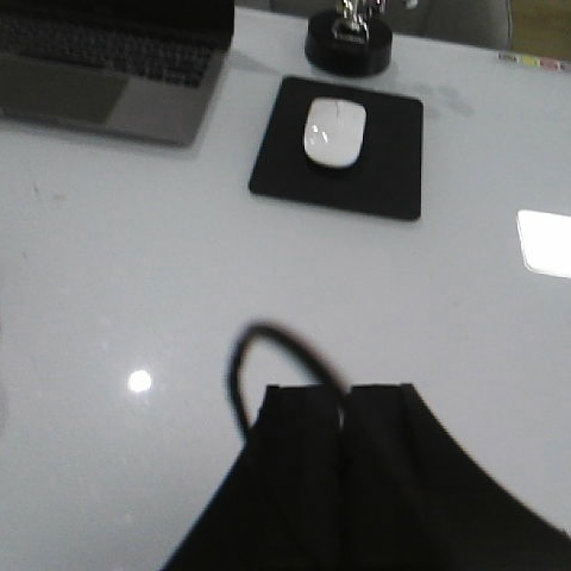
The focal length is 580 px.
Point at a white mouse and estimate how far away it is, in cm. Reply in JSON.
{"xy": [332, 137], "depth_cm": 58.9}
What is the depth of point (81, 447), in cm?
36.8
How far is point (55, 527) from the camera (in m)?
0.336
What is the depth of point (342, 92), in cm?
68.4
